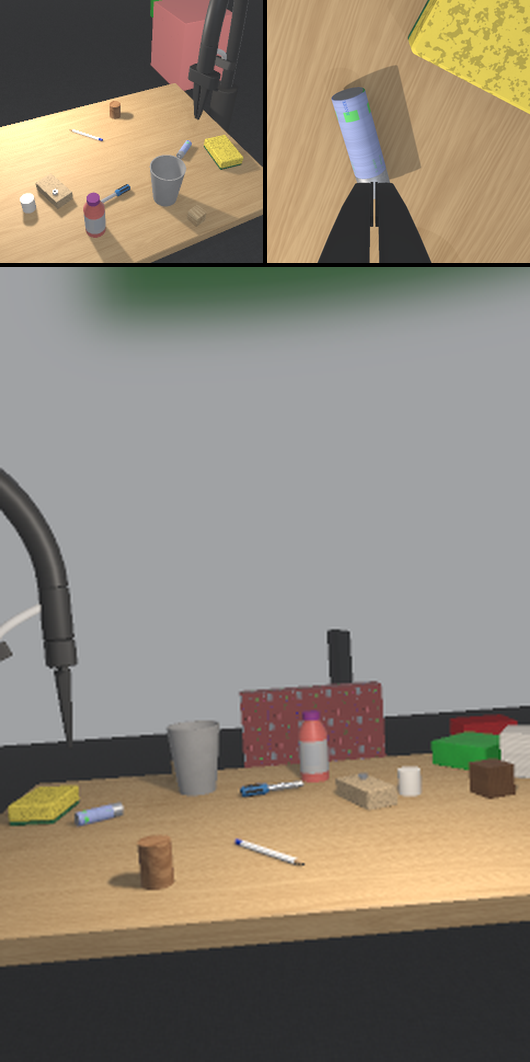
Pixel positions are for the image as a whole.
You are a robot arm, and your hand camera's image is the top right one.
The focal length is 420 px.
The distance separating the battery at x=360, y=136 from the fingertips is 0.097 m.
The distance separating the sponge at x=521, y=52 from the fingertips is 0.118 m.
